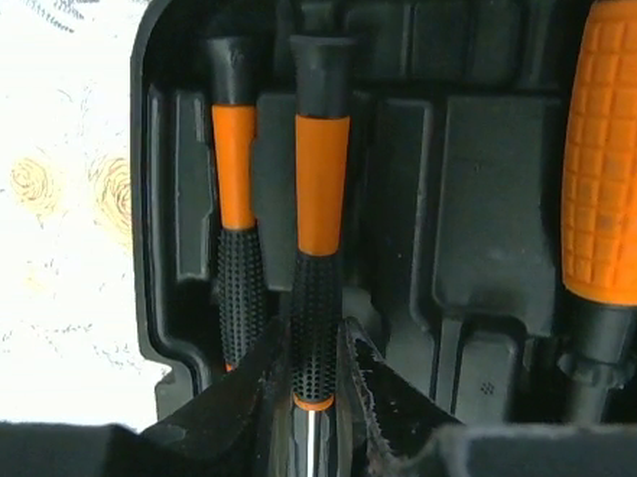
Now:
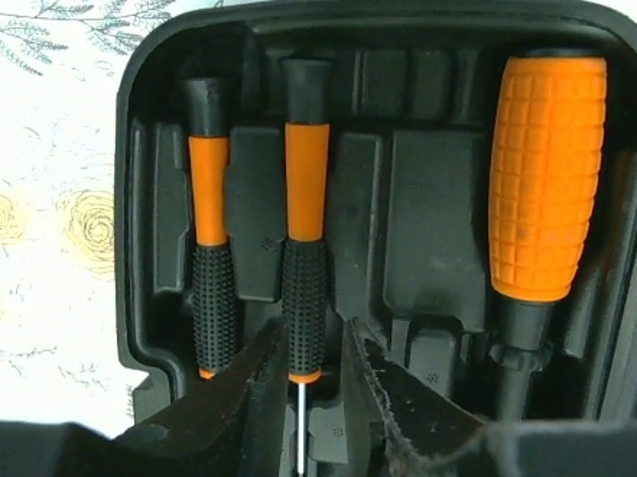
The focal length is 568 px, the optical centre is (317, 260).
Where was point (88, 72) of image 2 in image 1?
[120, 28]
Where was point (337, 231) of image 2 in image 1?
[377, 216]
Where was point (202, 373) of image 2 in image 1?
[229, 369]
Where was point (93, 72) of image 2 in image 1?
[124, 28]
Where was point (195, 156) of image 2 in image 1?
[219, 128]
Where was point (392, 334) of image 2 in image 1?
[441, 336]
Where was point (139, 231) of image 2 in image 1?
[160, 207]
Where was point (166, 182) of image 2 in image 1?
[190, 152]
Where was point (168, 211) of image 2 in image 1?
[191, 185]
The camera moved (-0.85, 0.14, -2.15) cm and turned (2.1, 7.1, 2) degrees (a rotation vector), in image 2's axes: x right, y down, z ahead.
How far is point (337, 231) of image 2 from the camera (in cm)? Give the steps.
In image 1: (377, 216)
Lens distortion: small
With the camera's turn undone = (377, 216) rotated by (-2.1, -7.1, -2) degrees = (305, 236)
Disparity in x = 305 - 337 = -32 px
Pixels from centre = 305 - 317 = -12 px
Depth = (focal length * move right - pixels from centre * move ahead) / disparity = (568 * (-0.85) - (-12) * (-2.15)) / (-32) = (-482.8 - 25.8) / (-32) = -508.6 / (-32) = 15.9 cm
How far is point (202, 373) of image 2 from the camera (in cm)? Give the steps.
In image 1: (229, 369)
Lens distortion: small
With the camera's turn undone = (229, 369) rotated by (-2.1, -7.1, -2) degrees = (159, 398)
Disparity in x = 159 - 202 = -43 px
Pixels from centre = 159 - 317 = -158 px
Depth = (focal length * move right - pixels from centre * move ahead) / disparity = (568 * (-0.85) - (-158) * (-2.15)) / (-43) = (-482.8 - 339.7) / (-43) = -822.5 / (-43) = 19.1 cm
